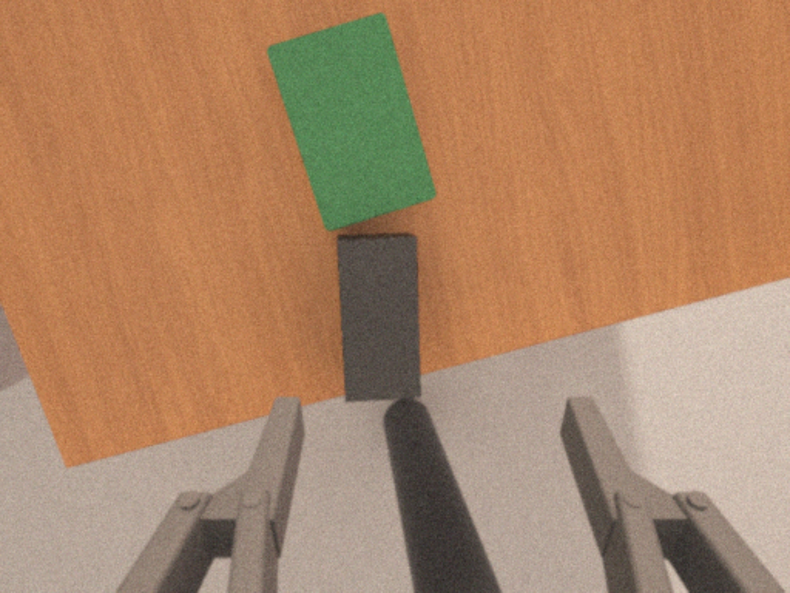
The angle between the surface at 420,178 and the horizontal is 0°.
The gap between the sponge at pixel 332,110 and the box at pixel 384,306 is 0.5cm.
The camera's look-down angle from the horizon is 78°.
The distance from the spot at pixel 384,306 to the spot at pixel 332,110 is 11.4cm.
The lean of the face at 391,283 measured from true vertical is 90°.
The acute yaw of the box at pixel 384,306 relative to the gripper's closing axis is 88°.
